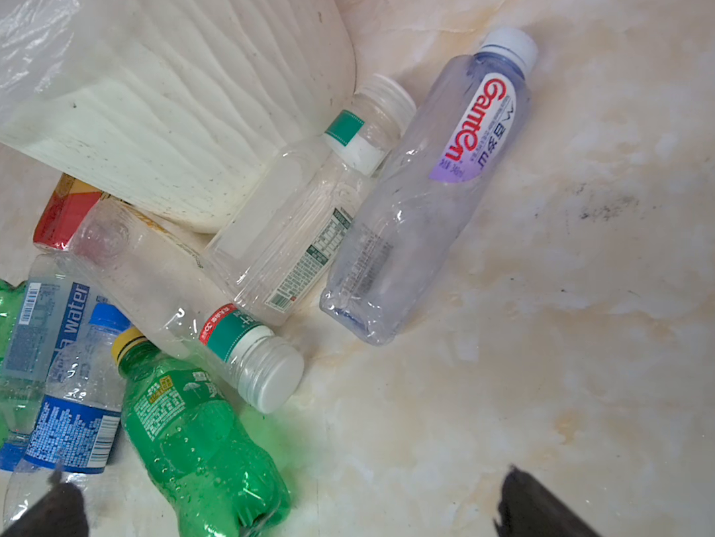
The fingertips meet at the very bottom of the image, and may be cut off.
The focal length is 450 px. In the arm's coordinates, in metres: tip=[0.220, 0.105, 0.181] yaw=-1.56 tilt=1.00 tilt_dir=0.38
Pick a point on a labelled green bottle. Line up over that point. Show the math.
Labelled green bottle: pixel (219, 478)
Where the gripper would land: (460, 490)
Offset right in the image ~ -0.116 m
Offset up in the image ~ 0.003 m
Image right, in the arm's axes = (cos(yaw), sin(yaw)) = (cos(-1.56), sin(-1.56)) = (0.011, -1.000)
Image up, in the arm's axes = (-sin(yaw), cos(yaw)) = (1.000, 0.011)
Move = offset right * image right + offset up * image up = -0.116 * (0.011, -1.000) + 0.003 * (1.000, 0.011) = (0.002, 0.116) m
Target = tip + move = (0.220, 0.105) + (0.002, 0.116) = (0.222, 0.221) m
Distance to move = sqrt(0.002**2 + 0.116**2) = 0.116 m
Already lined up (within 0.02 m)? 0.116 >= 0.02, so no
